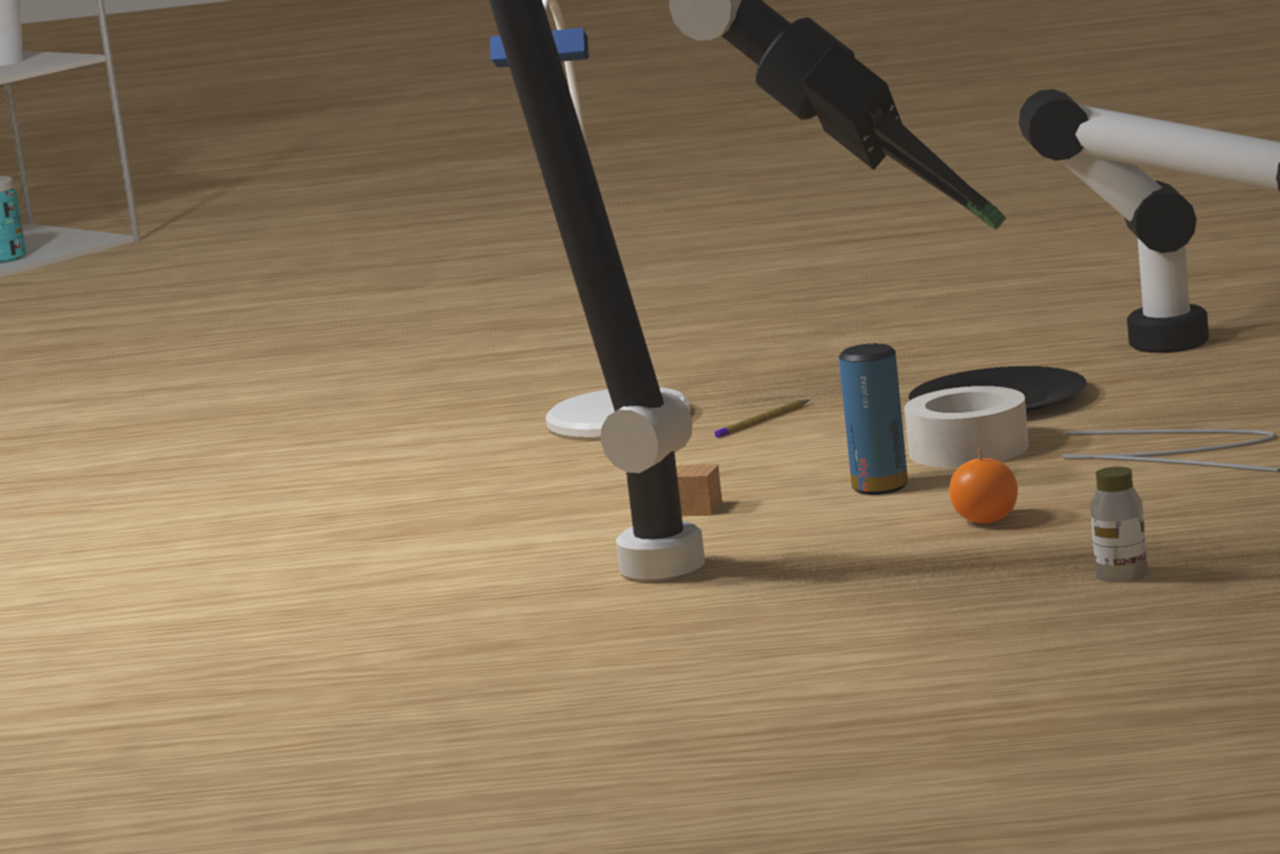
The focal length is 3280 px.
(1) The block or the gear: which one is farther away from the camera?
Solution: block
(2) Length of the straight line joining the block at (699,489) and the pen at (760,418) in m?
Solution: 0.32
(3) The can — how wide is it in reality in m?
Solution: 0.05
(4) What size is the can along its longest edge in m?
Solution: 0.14
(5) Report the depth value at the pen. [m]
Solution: 3.34
